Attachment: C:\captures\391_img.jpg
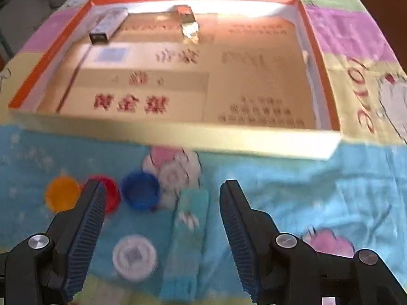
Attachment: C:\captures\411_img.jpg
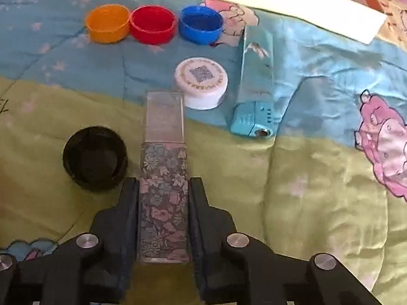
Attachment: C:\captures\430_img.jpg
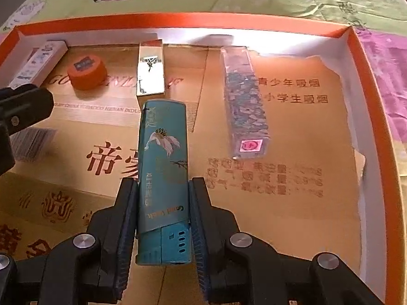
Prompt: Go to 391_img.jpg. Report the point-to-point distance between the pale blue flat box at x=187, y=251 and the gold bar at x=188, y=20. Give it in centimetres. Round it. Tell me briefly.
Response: It's about 26 cm.

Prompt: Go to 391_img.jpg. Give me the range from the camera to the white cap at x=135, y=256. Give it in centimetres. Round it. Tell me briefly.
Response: Depth: 17 cm.

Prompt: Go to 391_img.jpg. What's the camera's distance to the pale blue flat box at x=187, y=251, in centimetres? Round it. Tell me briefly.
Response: I'd estimate 17 cm.

